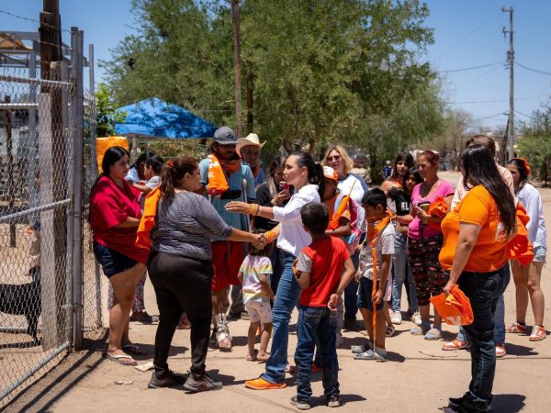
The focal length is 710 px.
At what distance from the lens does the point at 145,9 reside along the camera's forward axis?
28.0m

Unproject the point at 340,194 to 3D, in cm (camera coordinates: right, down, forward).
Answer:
(59, -11, 648)

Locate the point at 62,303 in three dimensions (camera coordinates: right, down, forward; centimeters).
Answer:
(-192, 87, 638)

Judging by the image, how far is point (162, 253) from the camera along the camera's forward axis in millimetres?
5224

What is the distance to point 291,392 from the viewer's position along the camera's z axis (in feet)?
18.0

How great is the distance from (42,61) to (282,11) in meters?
17.2

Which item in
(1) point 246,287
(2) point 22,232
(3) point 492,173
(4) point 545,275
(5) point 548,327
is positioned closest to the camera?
(3) point 492,173

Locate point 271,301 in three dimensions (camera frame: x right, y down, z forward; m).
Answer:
(-0.04, 0.95, 7.12)

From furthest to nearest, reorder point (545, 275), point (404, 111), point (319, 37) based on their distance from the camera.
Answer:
point (404, 111)
point (319, 37)
point (545, 275)

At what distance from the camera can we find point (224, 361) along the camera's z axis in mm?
6368

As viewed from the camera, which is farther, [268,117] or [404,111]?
[404,111]

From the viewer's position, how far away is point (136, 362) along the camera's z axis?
6.16 metres

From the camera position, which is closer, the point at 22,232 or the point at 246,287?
the point at 246,287

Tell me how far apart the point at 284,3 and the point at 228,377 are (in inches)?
753

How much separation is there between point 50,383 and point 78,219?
1485 millimetres

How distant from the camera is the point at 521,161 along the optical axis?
6.97 m

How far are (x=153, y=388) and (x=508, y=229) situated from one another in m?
2.91

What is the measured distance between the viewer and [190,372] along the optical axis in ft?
17.9

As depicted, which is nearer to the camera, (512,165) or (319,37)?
(512,165)

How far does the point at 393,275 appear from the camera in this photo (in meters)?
8.18

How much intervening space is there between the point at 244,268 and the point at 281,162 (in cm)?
201

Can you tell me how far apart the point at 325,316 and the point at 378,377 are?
1.19 meters

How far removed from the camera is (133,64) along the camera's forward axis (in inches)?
1109
